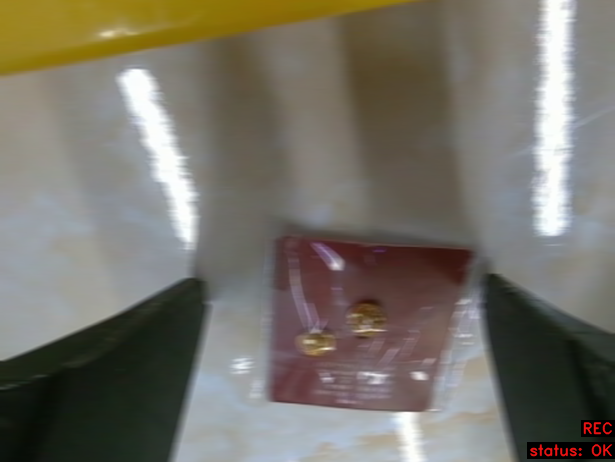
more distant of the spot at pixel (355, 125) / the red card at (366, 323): the red card at (366, 323)
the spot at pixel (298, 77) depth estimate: 12 centimetres
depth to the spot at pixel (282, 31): 11 centimetres
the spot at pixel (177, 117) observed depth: 13 centimetres
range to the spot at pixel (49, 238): 15 centimetres
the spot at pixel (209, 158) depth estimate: 13 centimetres
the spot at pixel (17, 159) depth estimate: 14 centimetres
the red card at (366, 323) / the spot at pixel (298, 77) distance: 8 centimetres
